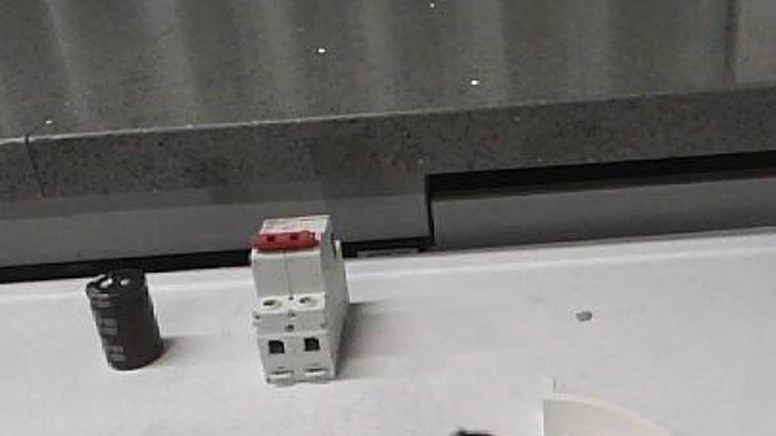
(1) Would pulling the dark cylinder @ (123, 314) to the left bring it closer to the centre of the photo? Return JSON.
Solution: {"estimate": "no"}
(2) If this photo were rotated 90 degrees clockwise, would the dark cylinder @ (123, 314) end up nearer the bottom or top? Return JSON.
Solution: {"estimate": "top"}
